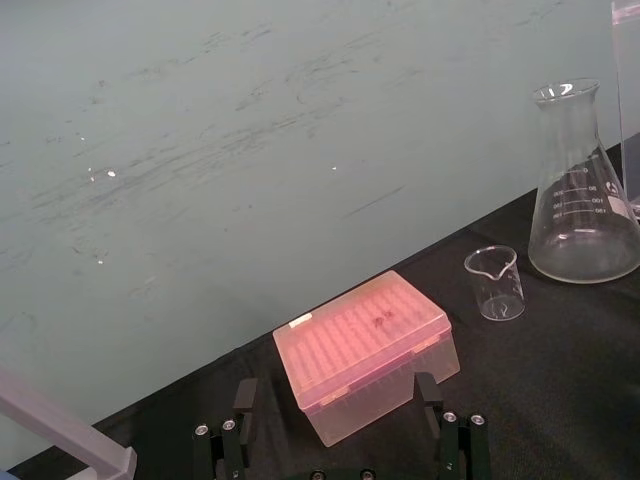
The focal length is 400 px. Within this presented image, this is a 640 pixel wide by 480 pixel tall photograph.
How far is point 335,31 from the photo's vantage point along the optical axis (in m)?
0.58

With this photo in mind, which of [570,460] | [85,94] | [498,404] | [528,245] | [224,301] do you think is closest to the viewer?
[570,460]

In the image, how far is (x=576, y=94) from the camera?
282mm

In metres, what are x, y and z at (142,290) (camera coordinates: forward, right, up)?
(0.603, -0.276, -0.077)

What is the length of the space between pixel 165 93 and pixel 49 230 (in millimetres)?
247

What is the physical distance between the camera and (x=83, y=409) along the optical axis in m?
0.63

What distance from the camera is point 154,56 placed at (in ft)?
1.71

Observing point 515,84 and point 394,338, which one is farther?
point 515,84

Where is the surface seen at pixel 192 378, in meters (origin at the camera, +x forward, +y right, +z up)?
(0.428, -0.142, -0.150)

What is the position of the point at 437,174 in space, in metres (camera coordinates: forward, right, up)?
(0.701, 0.202, 0.116)

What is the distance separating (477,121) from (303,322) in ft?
1.77

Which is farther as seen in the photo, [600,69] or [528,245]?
[600,69]

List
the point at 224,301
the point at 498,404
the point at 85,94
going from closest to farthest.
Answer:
the point at 498,404 < the point at 85,94 < the point at 224,301

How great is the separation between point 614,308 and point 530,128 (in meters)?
0.56

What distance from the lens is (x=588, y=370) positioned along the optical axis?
246mm

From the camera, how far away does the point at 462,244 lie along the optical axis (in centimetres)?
42.9

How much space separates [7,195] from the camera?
0.51 m

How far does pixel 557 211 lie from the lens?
1.014ft

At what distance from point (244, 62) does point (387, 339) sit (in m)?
0.45

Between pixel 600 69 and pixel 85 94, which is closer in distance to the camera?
pixel 85 94

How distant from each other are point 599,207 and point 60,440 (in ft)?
1.45

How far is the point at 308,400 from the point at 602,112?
0.83 metres

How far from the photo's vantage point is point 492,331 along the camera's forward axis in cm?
30.7
